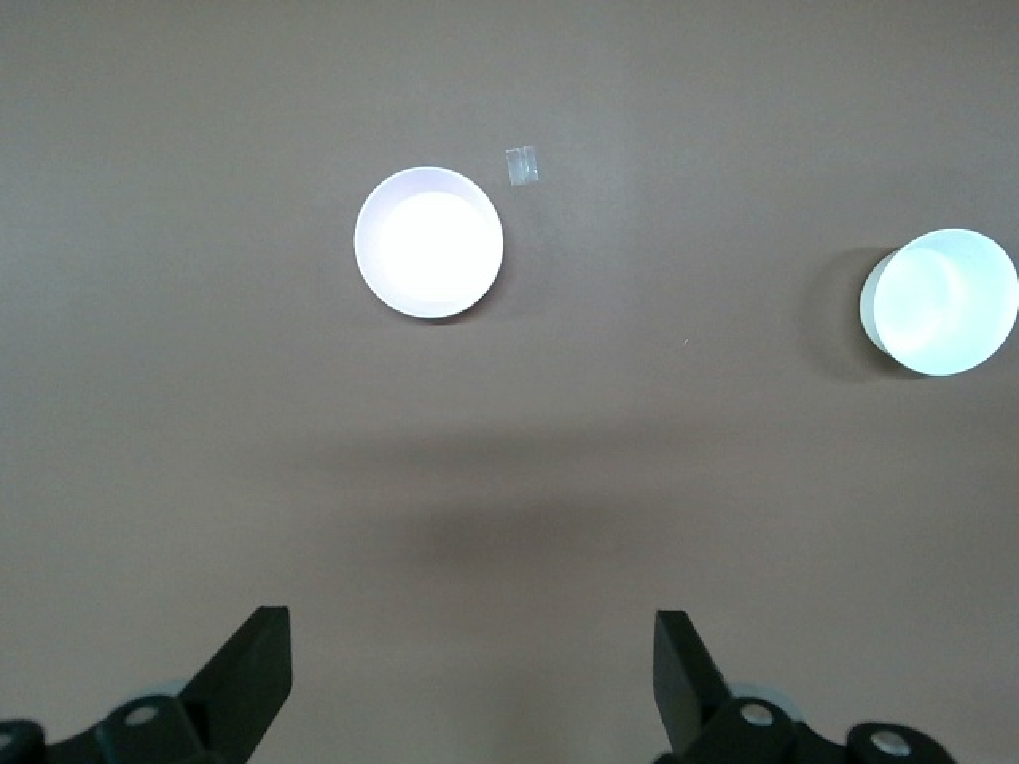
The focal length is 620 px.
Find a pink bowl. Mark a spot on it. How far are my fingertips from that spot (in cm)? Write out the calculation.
Where the fingertips would meet: pixel (475, 622), depth ~ 16.4 cm
Pink bowl: pixel (429, 242), depth ~ 52.9 cm
Ahead = object depth - fingertip depth = 52.9 - 16.4 = 36.5 cm
Right of the fingertips ~ -6.3 cm
Down from the fingertips ~ -18.7 cm
Straight-line distance = sqrt(ahead**2 + right**2 + down**2) = sqrt(36.5**2 + (-6.3)**2 + (-18.7)**2) = 41.5 cm
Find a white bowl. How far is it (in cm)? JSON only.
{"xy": [938, 304], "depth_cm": 53.3}
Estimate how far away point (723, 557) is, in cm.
58.0
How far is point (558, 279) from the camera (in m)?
0.537
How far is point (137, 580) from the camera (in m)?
0.586
